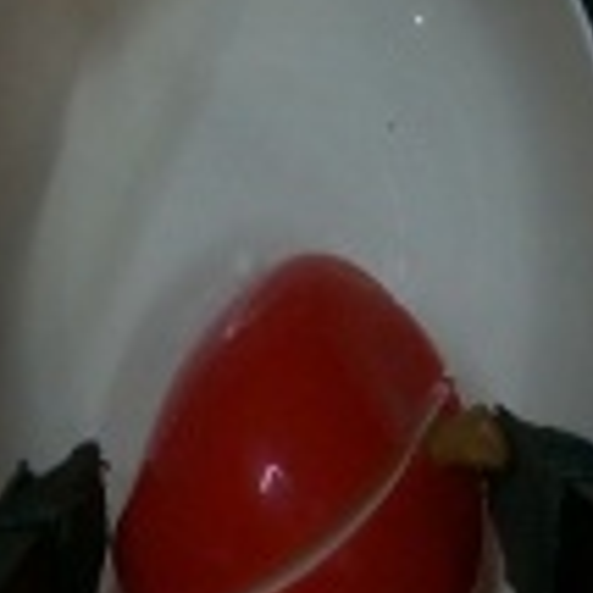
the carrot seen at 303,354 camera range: not found
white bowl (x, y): 207,52
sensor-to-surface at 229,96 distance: 0.15 m
